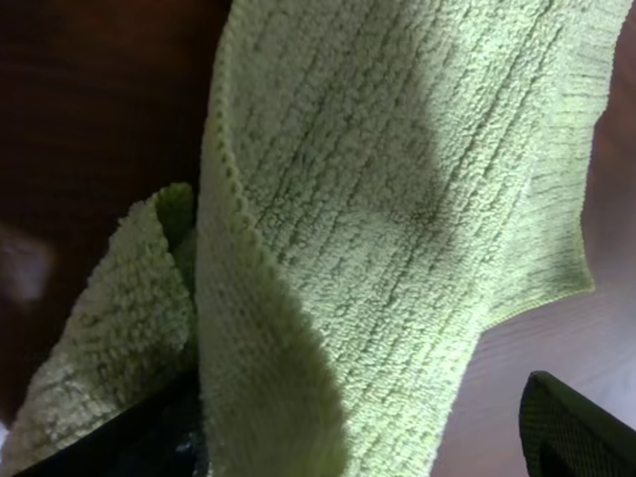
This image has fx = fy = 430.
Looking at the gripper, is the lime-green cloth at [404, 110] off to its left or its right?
right
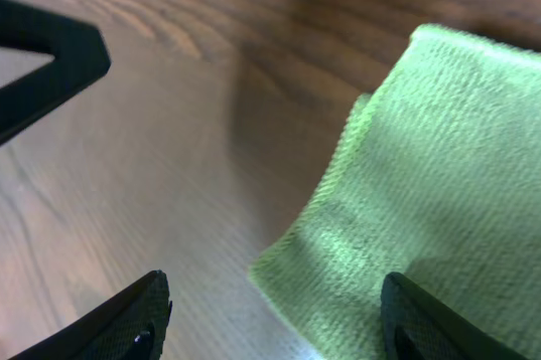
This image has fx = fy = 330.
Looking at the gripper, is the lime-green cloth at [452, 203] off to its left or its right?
right
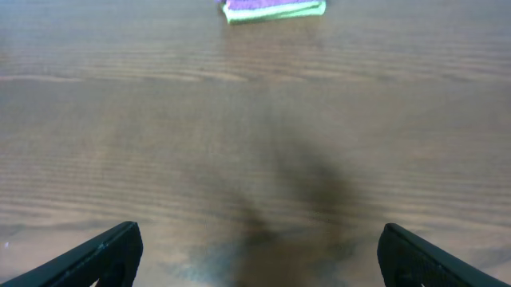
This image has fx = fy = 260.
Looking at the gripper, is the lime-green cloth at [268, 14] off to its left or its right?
right
